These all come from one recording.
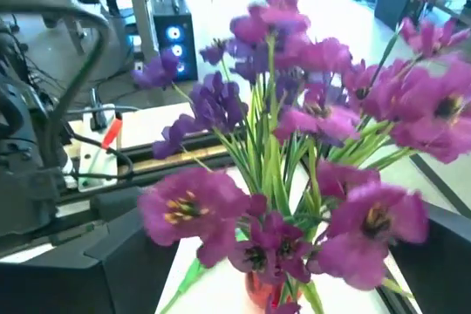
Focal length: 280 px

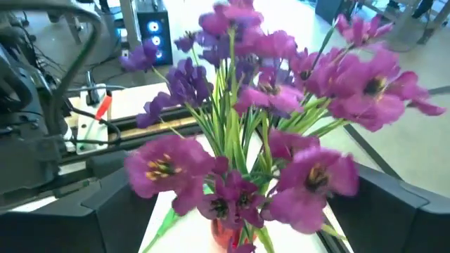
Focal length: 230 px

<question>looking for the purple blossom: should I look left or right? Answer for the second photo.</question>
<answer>left</answer>
